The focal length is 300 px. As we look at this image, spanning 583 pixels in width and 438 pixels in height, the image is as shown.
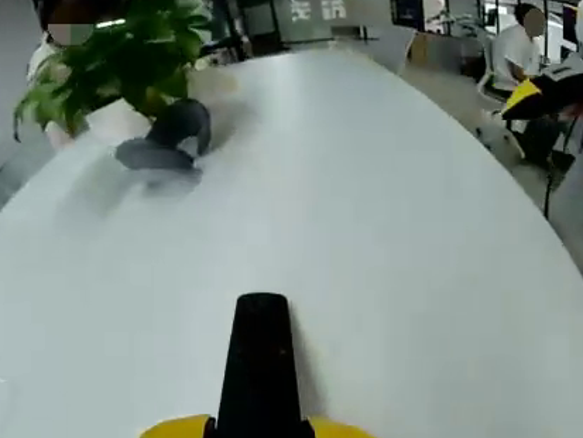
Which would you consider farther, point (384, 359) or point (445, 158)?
point (445, 158)

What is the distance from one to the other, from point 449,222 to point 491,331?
12.0cm

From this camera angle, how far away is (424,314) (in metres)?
0.195

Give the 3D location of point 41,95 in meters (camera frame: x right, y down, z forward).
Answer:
(-0.361, -0.210, 0.303)

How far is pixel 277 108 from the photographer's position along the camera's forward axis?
57.7cm

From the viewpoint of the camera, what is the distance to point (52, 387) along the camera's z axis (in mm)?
168

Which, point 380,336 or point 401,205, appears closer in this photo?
point 380,336

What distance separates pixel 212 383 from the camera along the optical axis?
0.173 metres

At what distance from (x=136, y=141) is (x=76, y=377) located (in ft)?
0.891

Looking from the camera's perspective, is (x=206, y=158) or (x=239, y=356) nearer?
(x=239, y=356)

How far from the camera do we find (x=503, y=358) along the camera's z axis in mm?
155

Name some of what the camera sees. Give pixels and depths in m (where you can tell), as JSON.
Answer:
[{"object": "white bench", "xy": [431, 273], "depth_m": 0.223}, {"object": "seated person", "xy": [518, 47]}]

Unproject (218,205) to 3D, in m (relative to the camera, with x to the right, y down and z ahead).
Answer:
(-0.083, -0.016, 0.333)

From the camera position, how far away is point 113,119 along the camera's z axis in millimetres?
422

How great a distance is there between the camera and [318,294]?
22.2cm

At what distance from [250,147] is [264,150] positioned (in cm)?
2.9

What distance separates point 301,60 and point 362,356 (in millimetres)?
1122

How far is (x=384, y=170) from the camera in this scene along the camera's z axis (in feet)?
1.141
